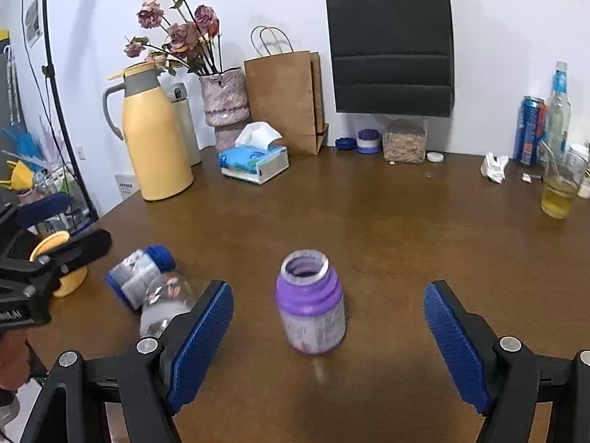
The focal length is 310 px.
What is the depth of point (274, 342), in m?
0.300
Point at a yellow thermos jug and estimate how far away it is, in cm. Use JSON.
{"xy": [155, 147], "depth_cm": 57.7}
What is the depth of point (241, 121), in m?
0.797
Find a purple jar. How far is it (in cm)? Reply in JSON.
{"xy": [309, 299], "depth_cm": 25.1}
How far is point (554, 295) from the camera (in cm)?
29.7
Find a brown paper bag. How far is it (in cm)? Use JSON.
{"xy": [285, 82], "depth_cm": 71.8}
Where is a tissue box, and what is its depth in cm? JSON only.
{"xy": [243, 162], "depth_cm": 63.5}
